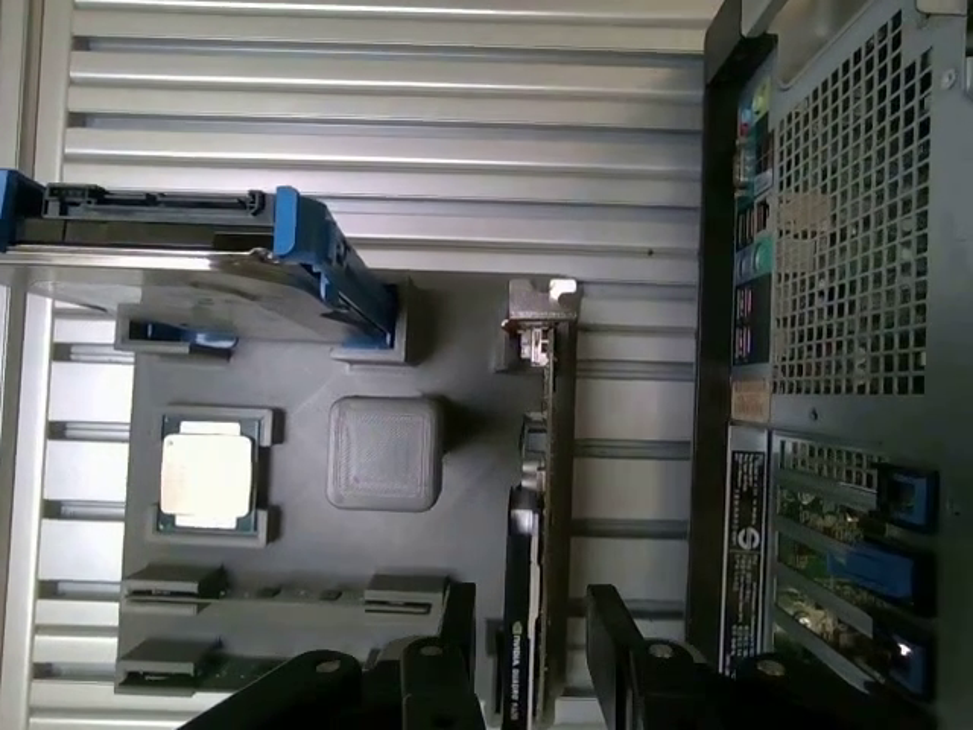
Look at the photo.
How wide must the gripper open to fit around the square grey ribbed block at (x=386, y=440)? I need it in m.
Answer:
0.029 m
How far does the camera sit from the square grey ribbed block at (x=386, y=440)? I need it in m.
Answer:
0.153 m
